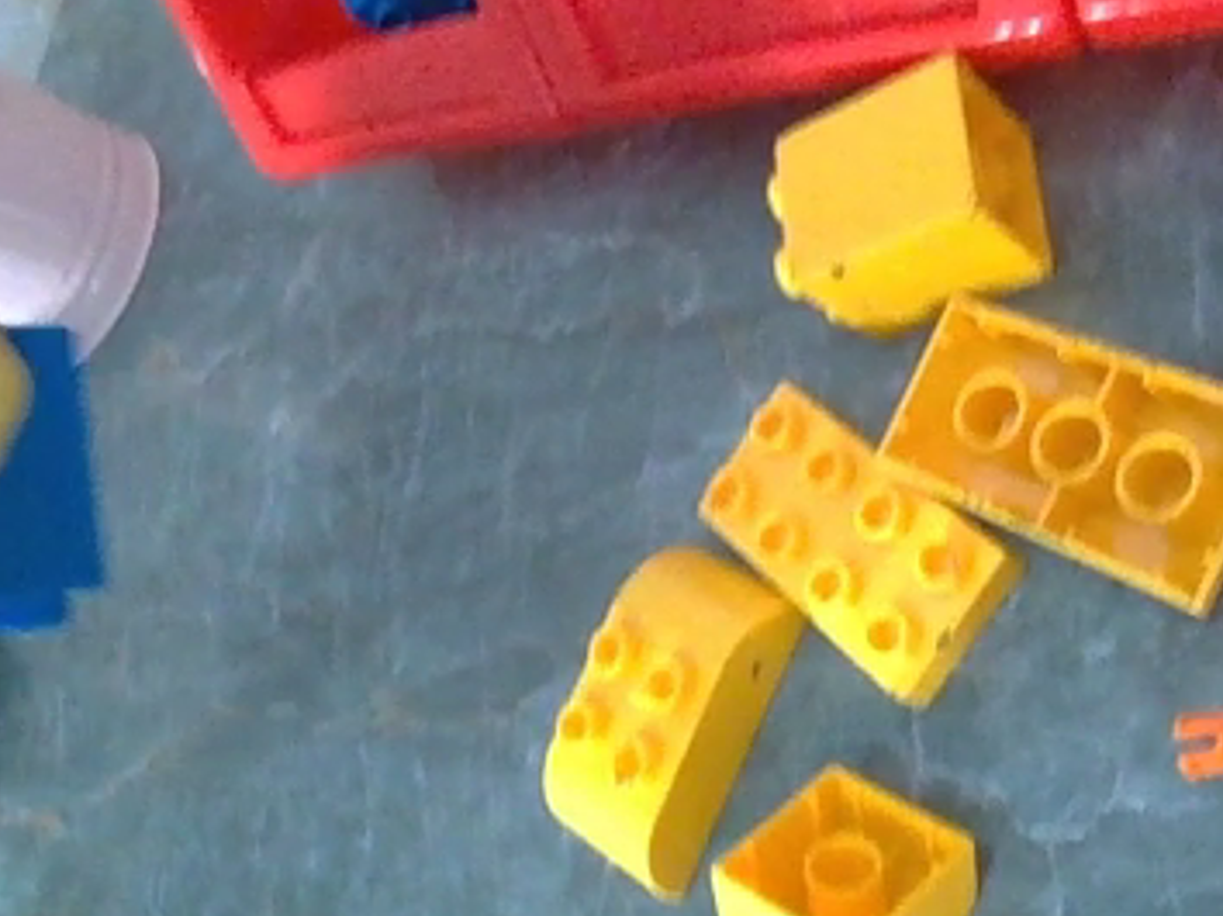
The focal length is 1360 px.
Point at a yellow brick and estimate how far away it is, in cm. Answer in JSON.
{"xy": [886, 568], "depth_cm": 24.3}
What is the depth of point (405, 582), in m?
0.34
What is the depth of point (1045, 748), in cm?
22.8
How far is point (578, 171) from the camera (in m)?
0.34
